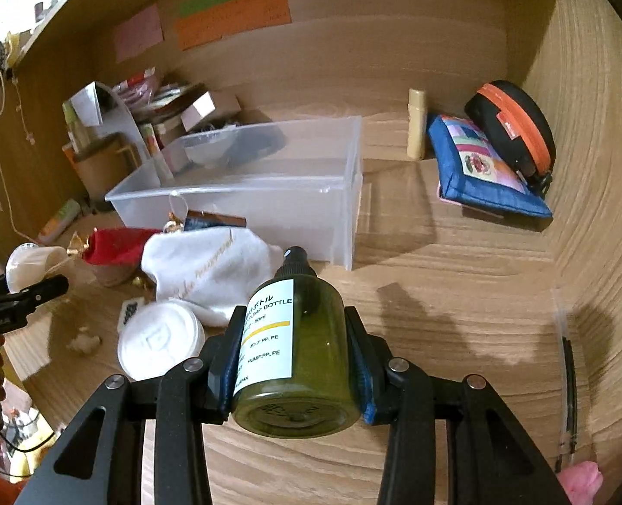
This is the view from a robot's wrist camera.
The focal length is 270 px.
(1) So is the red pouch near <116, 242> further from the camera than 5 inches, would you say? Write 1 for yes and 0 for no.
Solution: 1
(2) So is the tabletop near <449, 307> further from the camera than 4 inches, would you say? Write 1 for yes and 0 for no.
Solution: 1
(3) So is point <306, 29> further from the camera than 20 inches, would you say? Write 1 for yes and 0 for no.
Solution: 0
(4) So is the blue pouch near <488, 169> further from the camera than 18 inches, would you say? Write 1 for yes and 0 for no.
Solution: 0
